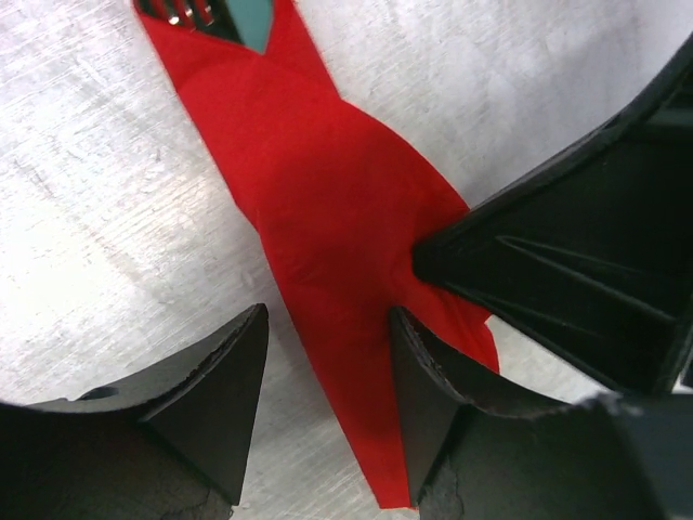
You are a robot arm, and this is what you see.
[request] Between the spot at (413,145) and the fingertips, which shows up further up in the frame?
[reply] The spot at (413,145)
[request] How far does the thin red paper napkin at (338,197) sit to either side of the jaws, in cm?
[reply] Right 0.3 cm
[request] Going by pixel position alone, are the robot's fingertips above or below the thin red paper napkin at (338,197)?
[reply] Below
